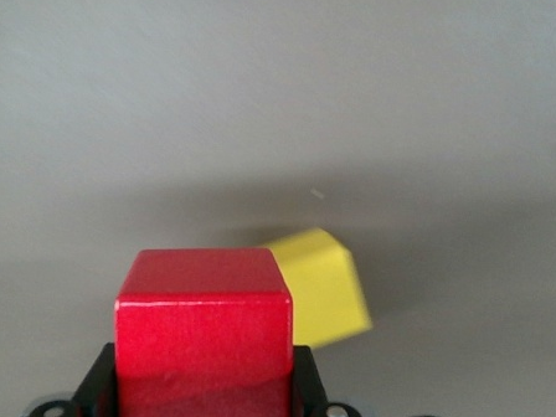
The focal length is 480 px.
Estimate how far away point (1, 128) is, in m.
0.281
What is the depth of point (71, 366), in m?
0.304
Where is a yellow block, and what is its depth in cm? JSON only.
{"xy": [317, 266], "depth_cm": 25.4}
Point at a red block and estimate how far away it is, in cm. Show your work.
Position in the image: (204, 350)
Edge pixels: (115, 354), (292, 351)
Size in the image = √((292 − 115)² + (354 − 351)²) = 177 px
True size ≈ 5.0 cm
Depth = focal length × true size ÷ size in the image = 480 × 5.0 ÷ 177 = 13.6 cm
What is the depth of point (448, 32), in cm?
29.3
